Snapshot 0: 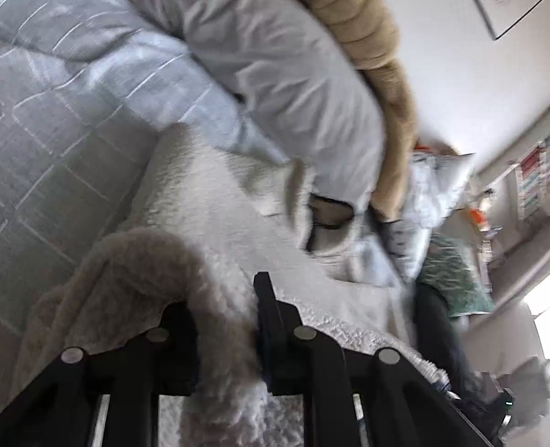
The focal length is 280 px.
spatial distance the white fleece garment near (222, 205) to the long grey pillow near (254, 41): 29.1 centimeters
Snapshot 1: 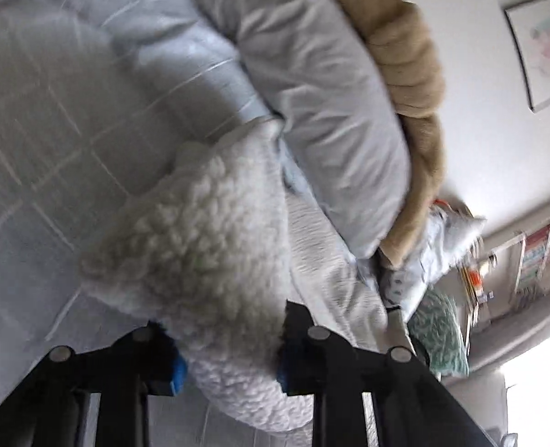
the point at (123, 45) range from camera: 22.4 centimeters
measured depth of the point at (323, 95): 40.7 centimeters
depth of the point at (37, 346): 10.0 centimeters
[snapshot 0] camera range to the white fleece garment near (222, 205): 25.7 centimeters
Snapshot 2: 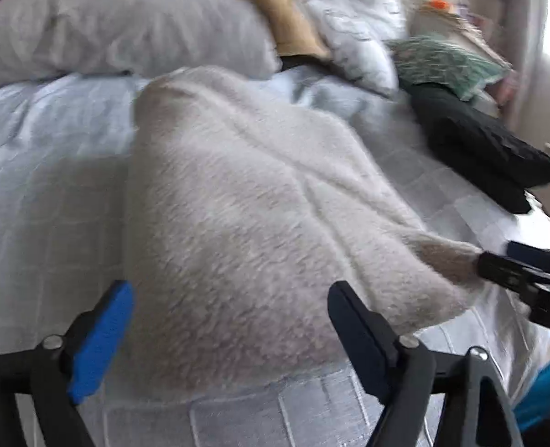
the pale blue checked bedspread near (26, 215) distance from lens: 25.1 centimeters
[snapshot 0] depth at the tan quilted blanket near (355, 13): 40.4 centimeters
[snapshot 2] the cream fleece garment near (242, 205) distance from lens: 18.1 centimeters
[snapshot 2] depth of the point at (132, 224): 17.0 centimeters
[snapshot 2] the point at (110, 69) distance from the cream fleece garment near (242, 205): 49.5 centimeters
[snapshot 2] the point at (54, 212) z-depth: 26.4 centimeters
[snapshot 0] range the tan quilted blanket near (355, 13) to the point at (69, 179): 53.4 centimeters
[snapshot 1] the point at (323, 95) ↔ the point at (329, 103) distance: 1.7 centimeters
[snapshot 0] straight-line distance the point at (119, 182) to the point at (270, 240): 16.3 centimeters
